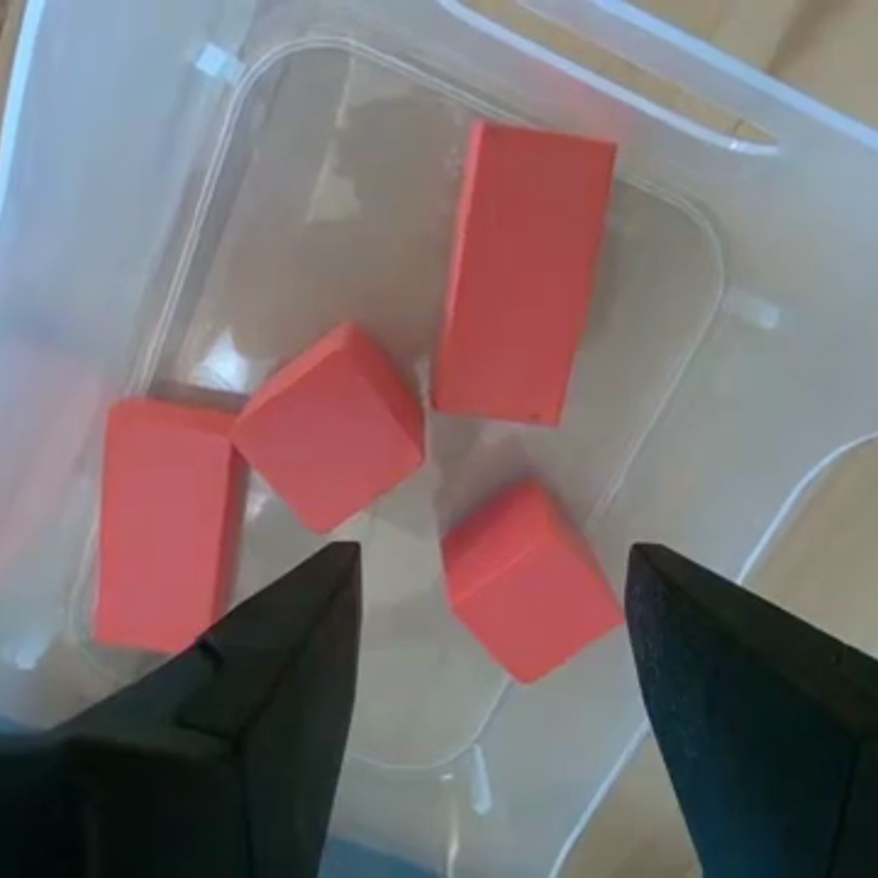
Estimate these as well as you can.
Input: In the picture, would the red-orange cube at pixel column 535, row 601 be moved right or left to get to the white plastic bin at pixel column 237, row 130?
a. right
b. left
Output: b
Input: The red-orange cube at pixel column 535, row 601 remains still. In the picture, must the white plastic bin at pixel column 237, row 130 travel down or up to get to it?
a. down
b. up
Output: a
